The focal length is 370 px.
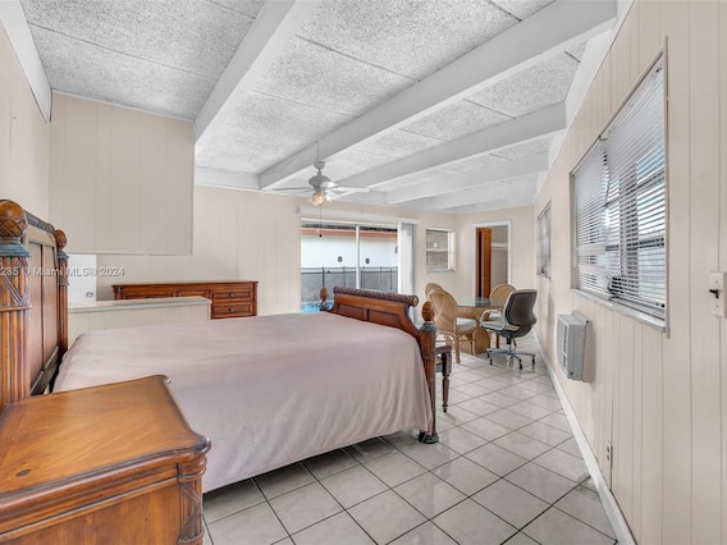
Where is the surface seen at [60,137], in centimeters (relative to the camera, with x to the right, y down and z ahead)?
(-223, -100, 279)

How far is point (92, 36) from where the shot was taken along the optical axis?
7.18 feet

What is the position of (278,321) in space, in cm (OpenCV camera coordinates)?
(-71, 41, 312)

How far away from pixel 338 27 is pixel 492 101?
4.86 feet

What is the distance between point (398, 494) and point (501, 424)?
1271mm

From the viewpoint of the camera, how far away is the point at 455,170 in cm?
525

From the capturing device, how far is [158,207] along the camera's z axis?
10.7ft

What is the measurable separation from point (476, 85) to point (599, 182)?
0.95 m

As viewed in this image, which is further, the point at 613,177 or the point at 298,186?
the point at 298,186

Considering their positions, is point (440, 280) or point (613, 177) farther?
point (440, 280)

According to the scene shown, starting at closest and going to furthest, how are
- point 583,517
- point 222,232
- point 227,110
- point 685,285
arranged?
point 685,285, point 583,517, point 227,110, point 222,232

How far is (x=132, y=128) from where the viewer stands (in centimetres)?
311

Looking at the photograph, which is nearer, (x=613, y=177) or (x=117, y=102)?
(x=613, y=177)

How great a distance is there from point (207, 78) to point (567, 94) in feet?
8.83

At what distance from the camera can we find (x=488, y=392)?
366 centimetres

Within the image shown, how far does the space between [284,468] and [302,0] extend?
252cm

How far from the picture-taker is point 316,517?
188 centimetres

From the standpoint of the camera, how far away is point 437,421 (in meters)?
3.03

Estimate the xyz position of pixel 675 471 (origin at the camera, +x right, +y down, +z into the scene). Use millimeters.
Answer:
(1018, 650, 1195)

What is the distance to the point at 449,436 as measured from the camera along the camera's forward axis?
2741 mm

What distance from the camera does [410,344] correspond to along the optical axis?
8.46 feet

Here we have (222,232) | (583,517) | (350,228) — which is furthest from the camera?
(350,228)

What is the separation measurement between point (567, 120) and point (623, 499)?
8.58ft
